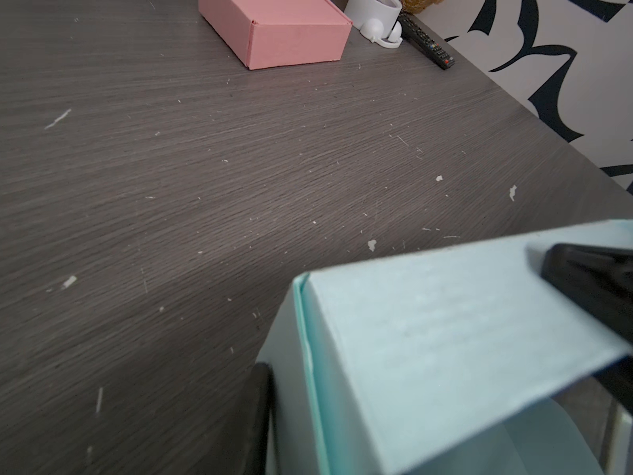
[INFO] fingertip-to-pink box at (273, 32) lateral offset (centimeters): left: 1.9
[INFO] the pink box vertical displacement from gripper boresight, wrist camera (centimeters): up: 13.3
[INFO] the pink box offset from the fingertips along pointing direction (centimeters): 26.2
